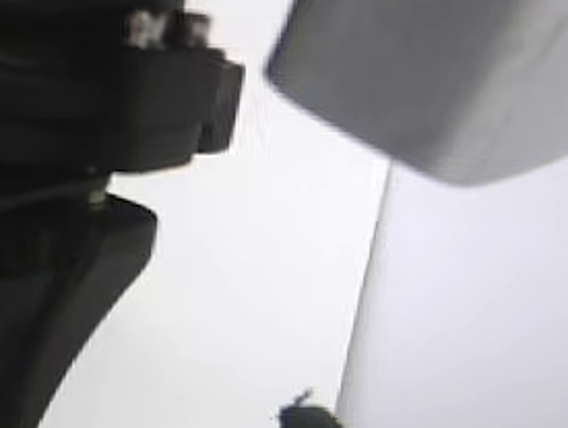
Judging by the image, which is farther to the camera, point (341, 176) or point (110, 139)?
point (341, 176)

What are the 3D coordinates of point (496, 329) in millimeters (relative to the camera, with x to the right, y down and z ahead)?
(106, 59, 531)

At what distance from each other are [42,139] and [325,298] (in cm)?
42.3

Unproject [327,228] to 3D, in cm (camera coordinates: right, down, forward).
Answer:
(2.2, 0.8, 53.2)

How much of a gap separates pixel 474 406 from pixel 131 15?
437 millimetres

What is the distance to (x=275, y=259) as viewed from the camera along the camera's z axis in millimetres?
491

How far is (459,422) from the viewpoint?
1.682ft

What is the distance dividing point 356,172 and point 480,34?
48.0 cm

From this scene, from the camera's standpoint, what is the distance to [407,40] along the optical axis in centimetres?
8.6

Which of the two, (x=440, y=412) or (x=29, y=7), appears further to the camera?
(x=440, y=412)

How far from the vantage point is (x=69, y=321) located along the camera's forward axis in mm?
125

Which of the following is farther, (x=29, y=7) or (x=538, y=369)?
(x=538, y=369)

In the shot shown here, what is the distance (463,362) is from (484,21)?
18.19 inches

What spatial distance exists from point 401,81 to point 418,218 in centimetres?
50.9

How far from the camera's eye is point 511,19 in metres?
0.083

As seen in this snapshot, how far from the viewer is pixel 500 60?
0.276 feet

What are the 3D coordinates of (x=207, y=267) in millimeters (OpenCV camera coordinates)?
(-34, 24, 450)

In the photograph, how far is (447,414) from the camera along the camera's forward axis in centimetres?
51.9

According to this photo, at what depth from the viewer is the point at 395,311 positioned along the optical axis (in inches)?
22.32

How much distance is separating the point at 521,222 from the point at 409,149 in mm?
486

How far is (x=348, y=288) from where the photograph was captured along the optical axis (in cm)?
54.2
